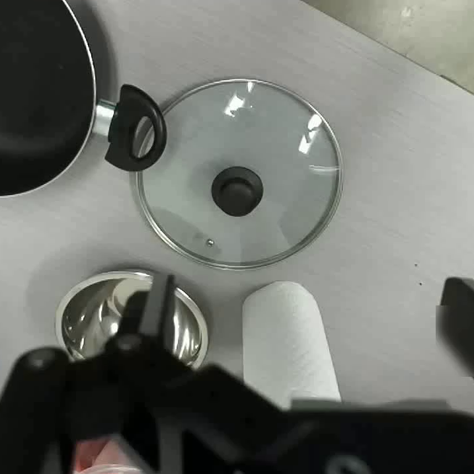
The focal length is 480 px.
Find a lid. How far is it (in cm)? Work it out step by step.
Pixel: (279, 139)
Edge pixels: (201, 263), (281, 86)
Apparent size = sqrt((281 - 201)^2 + (263 - 86)^2) = 194 px
True size ≈ 24.7 cm
Depth = focal length * true size / apparent size = 480 * 24.7 / 194 = 61.1 cm
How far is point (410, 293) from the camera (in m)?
0.656
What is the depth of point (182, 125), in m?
0.565
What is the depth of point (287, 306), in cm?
59.1
